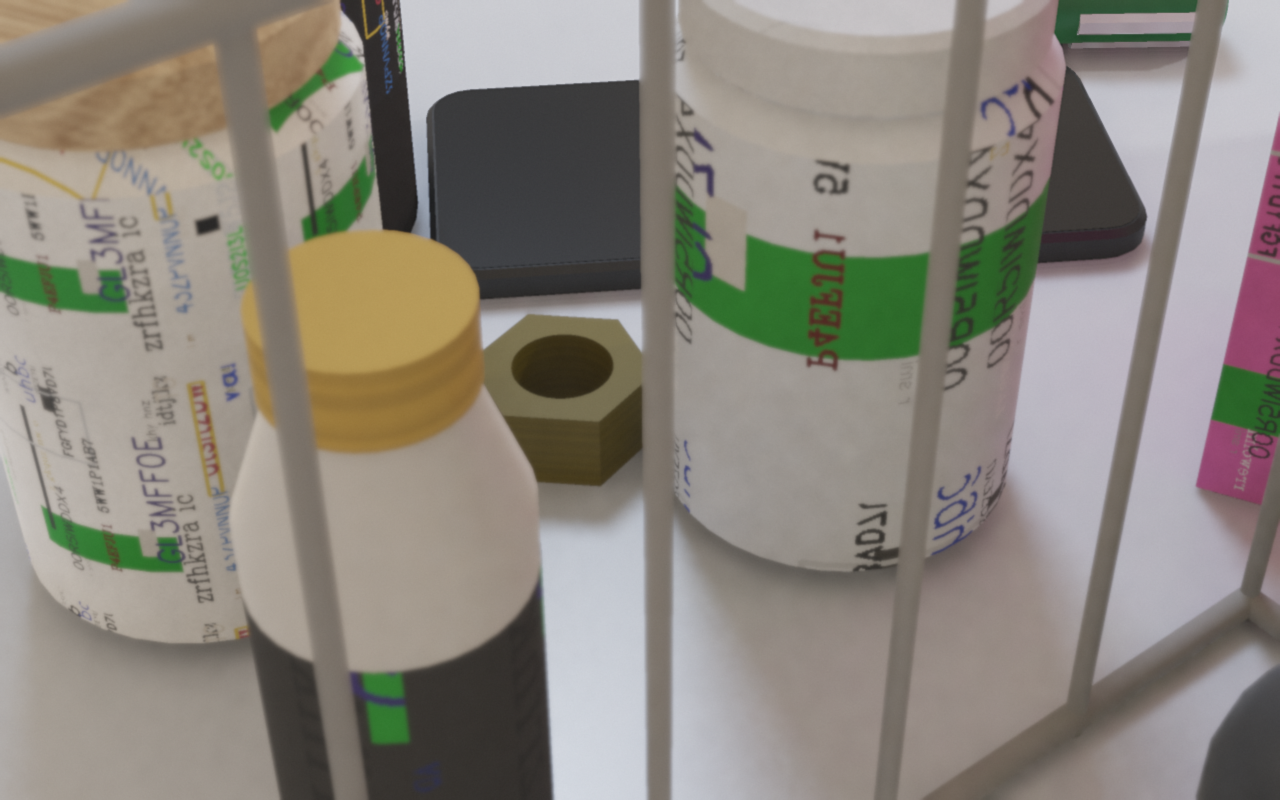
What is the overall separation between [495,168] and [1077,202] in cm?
13.3

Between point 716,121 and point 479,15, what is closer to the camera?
point 716,121

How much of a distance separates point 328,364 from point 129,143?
7.0cm

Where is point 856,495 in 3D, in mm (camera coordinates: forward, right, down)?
(363, 38, 17)

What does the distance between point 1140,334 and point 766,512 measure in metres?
0.094

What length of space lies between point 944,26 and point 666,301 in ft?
0.354

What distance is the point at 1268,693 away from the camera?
300 millimetres

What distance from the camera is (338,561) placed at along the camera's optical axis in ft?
0.866

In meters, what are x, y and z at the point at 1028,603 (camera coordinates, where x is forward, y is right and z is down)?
(0.377, 0.071, 0.037)

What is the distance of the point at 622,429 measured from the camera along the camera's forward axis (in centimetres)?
40.0

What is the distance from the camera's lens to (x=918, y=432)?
0.893ft

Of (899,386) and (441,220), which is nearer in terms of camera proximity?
(899,386)

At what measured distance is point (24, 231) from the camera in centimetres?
30.8

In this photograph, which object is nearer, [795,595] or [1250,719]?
[1250,719]

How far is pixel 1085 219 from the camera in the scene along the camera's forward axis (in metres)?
0.456

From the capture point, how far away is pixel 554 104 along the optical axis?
495mm

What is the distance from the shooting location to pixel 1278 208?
0.356 m
